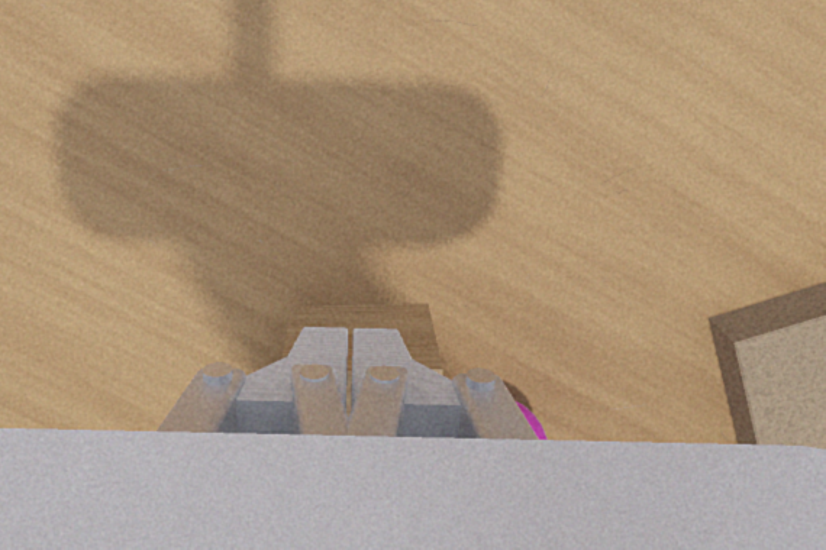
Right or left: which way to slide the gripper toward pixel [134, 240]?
left
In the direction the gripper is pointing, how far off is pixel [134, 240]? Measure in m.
0.158 metres
